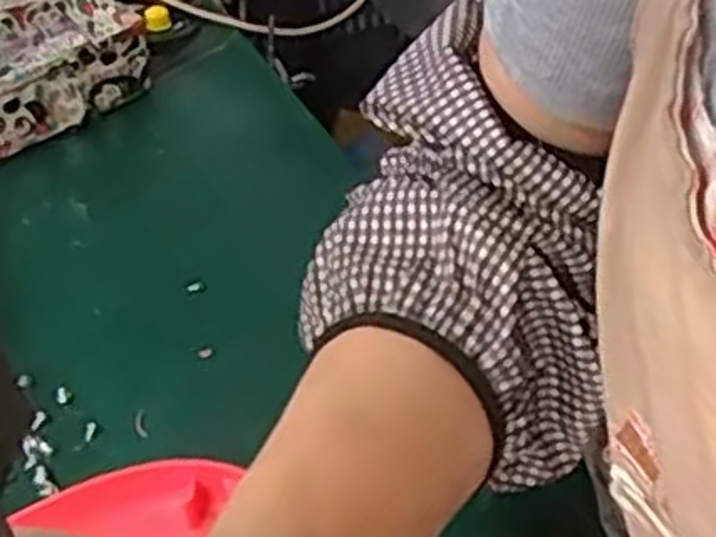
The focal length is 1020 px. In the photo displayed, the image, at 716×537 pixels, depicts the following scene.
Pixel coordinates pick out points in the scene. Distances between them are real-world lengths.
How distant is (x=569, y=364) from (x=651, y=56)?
0.12 meters

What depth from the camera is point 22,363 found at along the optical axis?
0.50m

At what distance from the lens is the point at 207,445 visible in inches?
18.78

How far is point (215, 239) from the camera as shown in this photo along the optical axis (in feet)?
1.90

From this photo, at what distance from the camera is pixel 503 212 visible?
0.32m

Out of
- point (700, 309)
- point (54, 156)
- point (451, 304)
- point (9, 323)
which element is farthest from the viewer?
point (54, 156)

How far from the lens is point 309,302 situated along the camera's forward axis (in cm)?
33.5

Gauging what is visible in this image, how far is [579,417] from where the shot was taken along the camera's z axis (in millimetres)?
336

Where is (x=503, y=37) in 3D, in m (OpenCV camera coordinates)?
(0.046, -0.072, 0.315)

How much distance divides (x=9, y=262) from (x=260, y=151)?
176mm

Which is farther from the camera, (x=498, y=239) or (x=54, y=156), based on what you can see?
(x=54, y=156)

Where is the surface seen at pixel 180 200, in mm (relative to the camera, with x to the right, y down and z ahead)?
(-106, -41, 611)

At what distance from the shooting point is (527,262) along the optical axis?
0.31 meters

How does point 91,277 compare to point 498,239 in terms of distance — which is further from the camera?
point 91,277

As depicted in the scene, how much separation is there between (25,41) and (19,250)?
204mm

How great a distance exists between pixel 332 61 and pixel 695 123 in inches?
46.27

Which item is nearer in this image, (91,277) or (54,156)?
(91,277)

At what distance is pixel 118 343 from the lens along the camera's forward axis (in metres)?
0.50

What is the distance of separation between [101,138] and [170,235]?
0.12m

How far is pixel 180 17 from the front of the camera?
77.8 cm

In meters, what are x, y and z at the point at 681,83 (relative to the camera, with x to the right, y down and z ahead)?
(0.065, -0.037, 0.203)

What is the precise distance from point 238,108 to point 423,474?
18.25 inches

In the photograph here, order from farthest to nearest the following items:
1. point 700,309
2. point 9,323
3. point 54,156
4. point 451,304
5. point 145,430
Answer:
point 54,156, point 9,323, point 145,430, point 451,304, point 700,309
